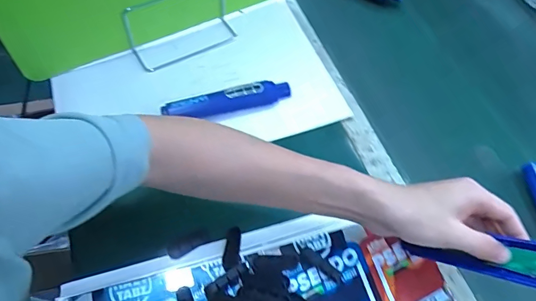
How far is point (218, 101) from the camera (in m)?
0.533
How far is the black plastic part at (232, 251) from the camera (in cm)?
43.9
